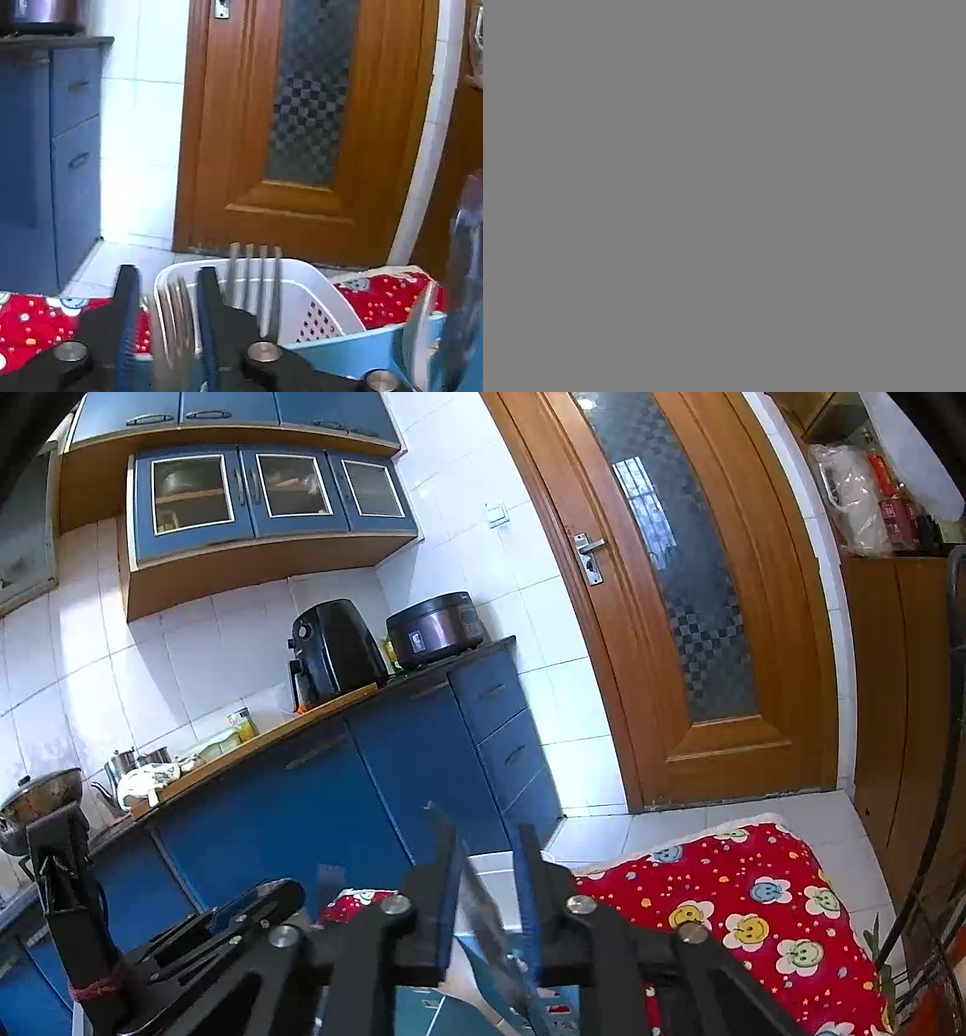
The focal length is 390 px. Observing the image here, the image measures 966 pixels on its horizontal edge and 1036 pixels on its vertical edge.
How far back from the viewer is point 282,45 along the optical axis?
1.21 m

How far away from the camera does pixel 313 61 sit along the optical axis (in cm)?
123.2

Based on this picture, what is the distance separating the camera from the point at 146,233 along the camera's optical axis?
1470 millimetres

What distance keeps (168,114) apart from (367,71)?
70.9 cm

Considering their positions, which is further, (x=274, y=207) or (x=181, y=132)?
(x=274, y=207)

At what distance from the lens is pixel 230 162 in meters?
1.35

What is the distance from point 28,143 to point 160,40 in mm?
616

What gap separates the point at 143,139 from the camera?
132.4 centimetres

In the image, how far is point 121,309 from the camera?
9.4 cm

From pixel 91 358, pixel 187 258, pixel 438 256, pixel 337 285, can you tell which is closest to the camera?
pixel 91 358

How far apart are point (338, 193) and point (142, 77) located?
0.81 m

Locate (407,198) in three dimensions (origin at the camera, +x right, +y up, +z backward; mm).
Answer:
(642, -13, -1397)

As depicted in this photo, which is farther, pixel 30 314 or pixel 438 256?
pixel 438 256

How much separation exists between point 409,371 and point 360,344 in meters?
0.03

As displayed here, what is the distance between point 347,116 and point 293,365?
51.47 inches

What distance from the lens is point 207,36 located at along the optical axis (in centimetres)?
118.5

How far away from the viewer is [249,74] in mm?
1240

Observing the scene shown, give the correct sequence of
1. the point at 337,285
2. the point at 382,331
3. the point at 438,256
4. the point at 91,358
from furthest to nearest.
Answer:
the point at 438,256 → the point at 337,285 → the point at 382,331 → the point at 91,358

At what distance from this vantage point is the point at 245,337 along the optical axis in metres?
0.09

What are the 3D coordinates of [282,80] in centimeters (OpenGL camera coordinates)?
(14.3, 38.3, -125.3)

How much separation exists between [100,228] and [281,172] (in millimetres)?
734

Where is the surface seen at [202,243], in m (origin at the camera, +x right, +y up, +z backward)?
(-0.148, -0.183, -1.475)
